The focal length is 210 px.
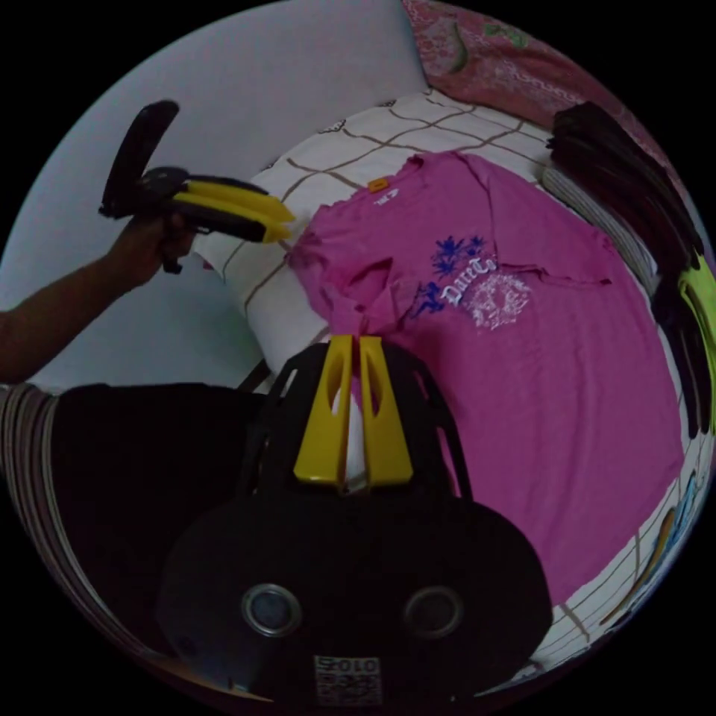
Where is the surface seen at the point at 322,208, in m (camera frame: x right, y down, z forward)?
(-0.086, -0.372, 0.402)

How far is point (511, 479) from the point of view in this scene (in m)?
0.232

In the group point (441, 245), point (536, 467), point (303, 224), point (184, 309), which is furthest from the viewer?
point (184, 309)

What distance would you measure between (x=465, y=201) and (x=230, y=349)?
127.1 centimetres

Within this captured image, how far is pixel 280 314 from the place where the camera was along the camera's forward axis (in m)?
0.407

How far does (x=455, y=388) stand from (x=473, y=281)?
0.560ft

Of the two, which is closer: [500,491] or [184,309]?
[500,491]

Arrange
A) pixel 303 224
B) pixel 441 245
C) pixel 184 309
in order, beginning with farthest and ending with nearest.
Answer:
1. pixel 184 309
2. pixel 303 224
3. pixel 441 245

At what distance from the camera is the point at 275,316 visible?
413 mm

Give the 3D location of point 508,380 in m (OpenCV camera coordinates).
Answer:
(0.212, 0.018, 0.254)

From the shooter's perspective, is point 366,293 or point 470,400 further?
point 366,293

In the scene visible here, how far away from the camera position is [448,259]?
1.000ft

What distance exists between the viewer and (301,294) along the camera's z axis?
1.287ft

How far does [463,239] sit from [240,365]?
1361 mm

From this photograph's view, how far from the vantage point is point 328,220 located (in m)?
0.390

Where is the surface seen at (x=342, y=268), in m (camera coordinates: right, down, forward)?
(-0.030, -0.179, 0.353)

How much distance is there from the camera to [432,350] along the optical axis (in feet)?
0.970

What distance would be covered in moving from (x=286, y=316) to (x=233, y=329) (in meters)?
0.819

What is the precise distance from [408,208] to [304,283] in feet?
0.855

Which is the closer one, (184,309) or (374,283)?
(374,283)

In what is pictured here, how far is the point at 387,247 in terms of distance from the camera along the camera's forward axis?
34.4cm

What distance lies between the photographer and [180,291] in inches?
26.35

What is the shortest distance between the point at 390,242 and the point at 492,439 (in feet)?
1.214
